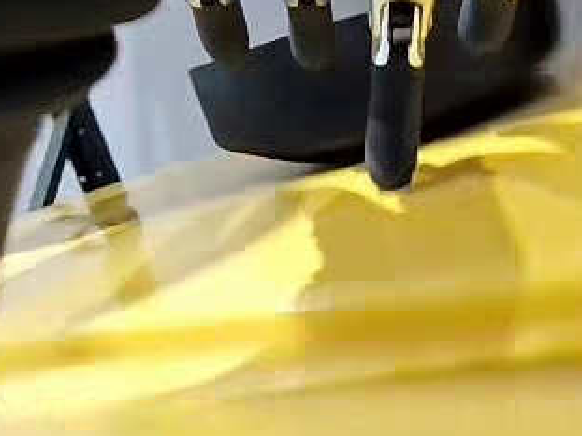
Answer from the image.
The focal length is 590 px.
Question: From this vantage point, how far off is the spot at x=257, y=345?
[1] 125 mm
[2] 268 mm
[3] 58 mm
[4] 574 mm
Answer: 1

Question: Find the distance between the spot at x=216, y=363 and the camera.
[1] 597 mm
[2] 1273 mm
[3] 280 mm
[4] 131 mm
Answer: 4

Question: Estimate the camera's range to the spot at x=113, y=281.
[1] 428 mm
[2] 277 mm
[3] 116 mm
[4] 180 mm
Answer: 4

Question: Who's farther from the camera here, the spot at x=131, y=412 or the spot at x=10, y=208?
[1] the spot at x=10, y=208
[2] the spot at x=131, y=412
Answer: 2

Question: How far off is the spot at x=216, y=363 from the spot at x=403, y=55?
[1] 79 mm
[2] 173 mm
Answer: 1

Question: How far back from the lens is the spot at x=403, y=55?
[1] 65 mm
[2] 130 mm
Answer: 2

